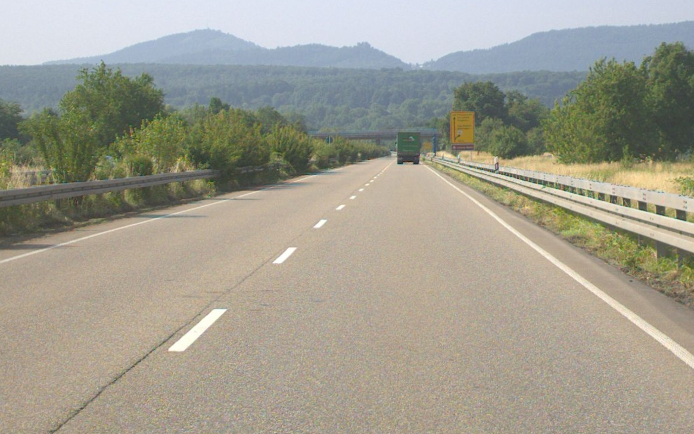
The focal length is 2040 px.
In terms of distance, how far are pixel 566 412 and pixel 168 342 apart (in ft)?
16.3

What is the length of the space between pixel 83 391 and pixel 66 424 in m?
1.51

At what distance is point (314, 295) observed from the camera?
20.8 meters

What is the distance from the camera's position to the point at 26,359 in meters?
14.7

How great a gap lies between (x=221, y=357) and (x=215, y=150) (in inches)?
2387

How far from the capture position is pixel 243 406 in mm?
12064

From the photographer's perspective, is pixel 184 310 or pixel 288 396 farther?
pixel 184 310

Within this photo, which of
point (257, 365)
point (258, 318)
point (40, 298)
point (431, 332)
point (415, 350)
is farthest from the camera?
point (40, 298)

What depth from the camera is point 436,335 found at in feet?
54.0

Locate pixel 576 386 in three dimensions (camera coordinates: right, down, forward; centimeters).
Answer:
(146, 107, 1296)

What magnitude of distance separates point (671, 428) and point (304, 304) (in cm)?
877

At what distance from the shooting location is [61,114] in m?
45.1

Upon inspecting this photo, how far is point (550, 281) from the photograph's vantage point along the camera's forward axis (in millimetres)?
23240

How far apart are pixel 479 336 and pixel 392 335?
2.29ft

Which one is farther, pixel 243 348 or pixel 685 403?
pixel 243 348

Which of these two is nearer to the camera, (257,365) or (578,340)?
(257,365)

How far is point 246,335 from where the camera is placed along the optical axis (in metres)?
16.4

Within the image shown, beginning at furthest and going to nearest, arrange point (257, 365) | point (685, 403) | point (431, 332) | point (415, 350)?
point (431, 332)
point (415, 350)
point (257, 365)
point (685, 403)

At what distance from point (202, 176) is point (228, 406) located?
54.1m

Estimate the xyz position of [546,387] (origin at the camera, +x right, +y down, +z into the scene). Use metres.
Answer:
(1.26, 1.07, 12.87)

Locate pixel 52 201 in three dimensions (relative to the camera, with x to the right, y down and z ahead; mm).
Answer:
(-5910, -310, 41171)

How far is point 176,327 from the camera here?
56.4ft

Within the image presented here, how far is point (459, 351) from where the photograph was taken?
15.2 metres
